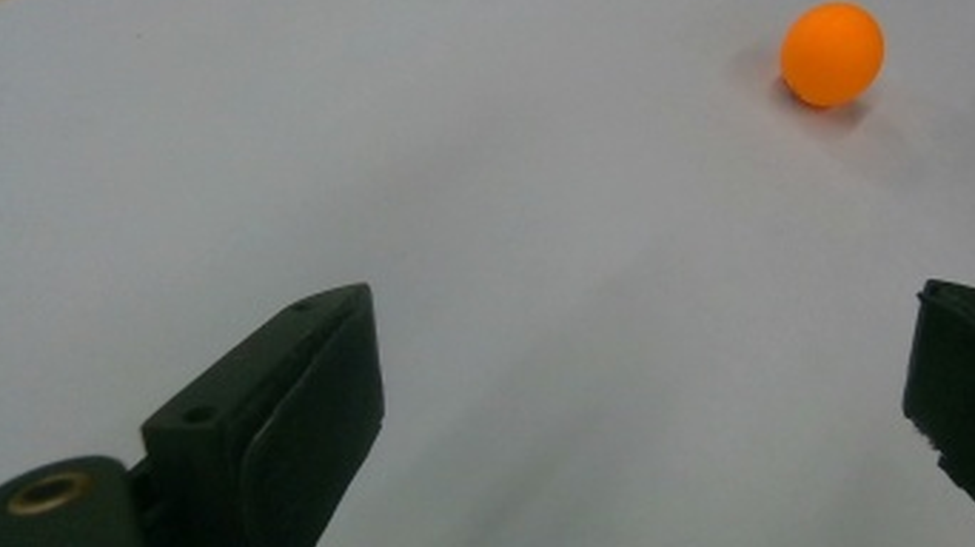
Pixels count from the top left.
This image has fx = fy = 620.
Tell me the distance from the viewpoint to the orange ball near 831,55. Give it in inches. about 9in
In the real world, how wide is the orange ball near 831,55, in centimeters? about 4cm
